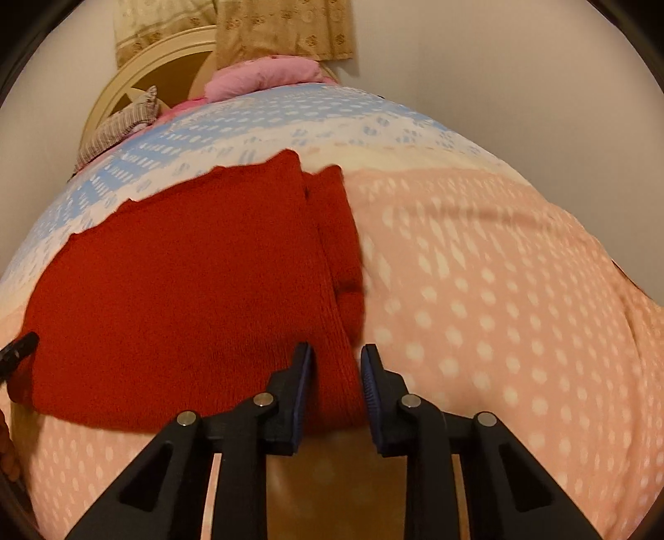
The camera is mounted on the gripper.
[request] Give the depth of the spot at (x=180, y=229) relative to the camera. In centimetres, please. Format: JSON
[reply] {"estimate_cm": 18.5}
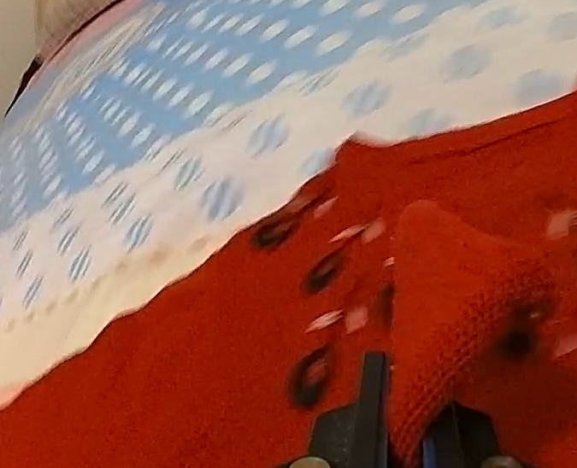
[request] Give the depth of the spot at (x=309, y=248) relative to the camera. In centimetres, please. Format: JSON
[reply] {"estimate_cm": 27.8}
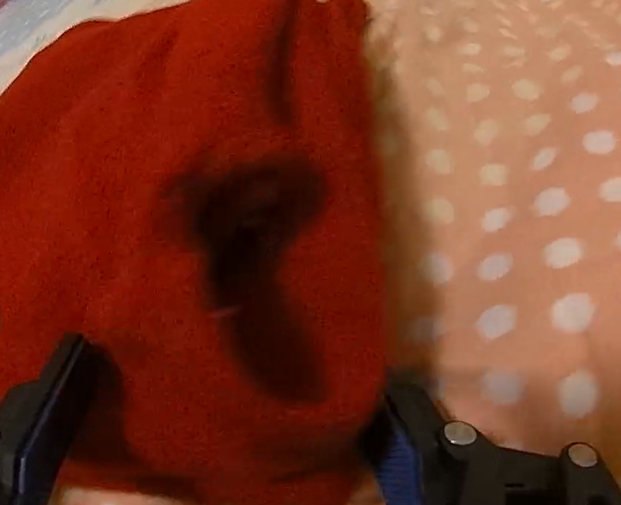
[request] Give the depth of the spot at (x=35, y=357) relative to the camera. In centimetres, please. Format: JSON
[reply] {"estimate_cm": 11.1}
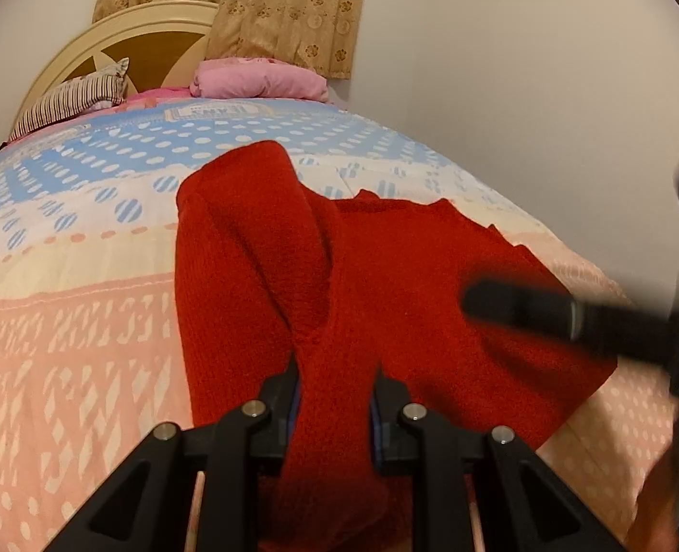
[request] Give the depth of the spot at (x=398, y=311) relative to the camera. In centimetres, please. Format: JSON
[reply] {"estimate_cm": 17.4}
